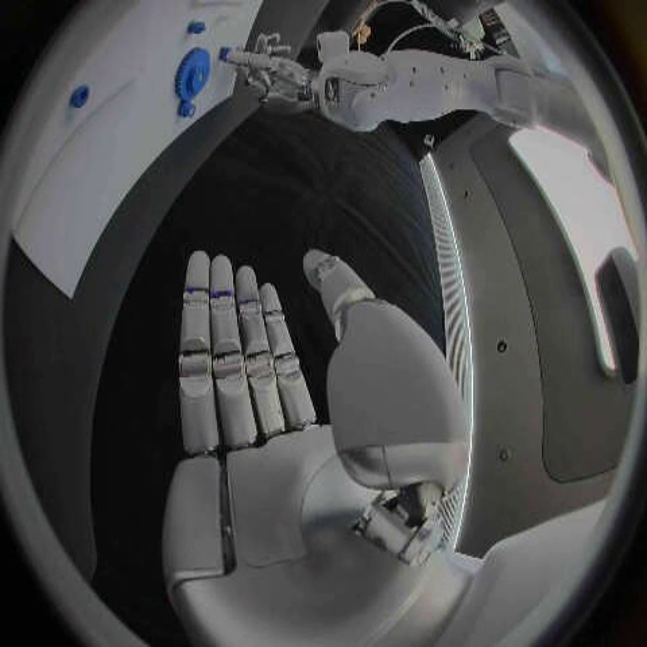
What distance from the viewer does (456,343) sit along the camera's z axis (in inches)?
49.43

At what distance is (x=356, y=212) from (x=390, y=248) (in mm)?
292

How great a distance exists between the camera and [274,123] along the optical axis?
83.8cm

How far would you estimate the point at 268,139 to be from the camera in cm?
79.0

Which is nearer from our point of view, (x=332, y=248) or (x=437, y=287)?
(x=332, y=248)

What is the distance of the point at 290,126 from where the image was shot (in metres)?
0.898

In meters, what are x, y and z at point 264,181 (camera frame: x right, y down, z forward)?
(-0.249, -0.535, 0.728)

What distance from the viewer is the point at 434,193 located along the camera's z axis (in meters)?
1.778

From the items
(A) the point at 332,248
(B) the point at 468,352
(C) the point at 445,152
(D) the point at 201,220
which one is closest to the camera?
(D) the point at 201,220

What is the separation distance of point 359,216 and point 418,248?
2.124ft

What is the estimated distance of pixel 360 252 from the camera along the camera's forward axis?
36.85 inches

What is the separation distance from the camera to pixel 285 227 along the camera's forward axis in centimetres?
73.8

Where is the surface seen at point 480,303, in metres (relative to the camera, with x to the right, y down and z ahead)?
(1.467, -0.148, 1.251)

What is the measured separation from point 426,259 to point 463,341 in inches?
26.10

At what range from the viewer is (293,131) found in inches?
35.34

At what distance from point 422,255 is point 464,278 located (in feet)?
2.005

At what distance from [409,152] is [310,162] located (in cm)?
203.2

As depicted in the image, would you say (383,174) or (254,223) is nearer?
(254,223)

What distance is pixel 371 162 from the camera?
4.125 ft

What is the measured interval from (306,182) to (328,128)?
66.6 centimetres

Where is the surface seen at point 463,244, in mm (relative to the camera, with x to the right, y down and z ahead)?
(1521, -672, 1483)

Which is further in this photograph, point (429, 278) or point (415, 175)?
point (415, 175)

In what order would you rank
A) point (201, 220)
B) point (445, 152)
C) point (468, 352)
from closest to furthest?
1. point (201, 220)
2. point (468, 352)
3. point (445, 152)
